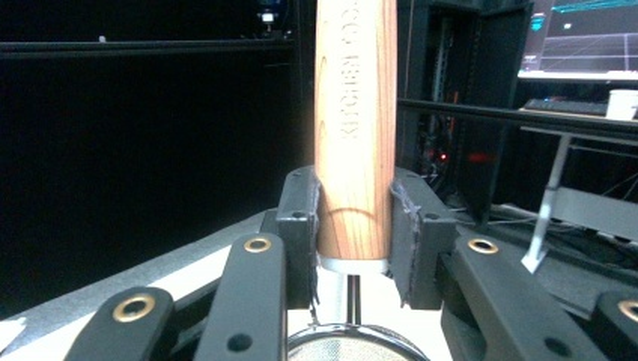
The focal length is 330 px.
**Judge whether the small metal strainer @ x=355, y=113 lies more than 0.7 ft away from the camera.**
No.

**Between the spot at pixel x=238, y=54 and the spot at pixel x=503, y=143, which is further from where the shot was taken?**
The spot at pixel x=503, y=143.

**please estimate depth for the spot at pixel x=91, y=253**
About 4.0 ft.

**Measure the straight-line distance from the spot at pixel x=238, y=54 to the spot at pixel x=613, y=158.**
About 5.3 ft.

**Estimate depth: the spot at pixel x=613, y=158.**
About 4.4 ft.

**What's the distance from my viewpoint to the spot at pixel x=619, y=265?**
About 4.7 ft.

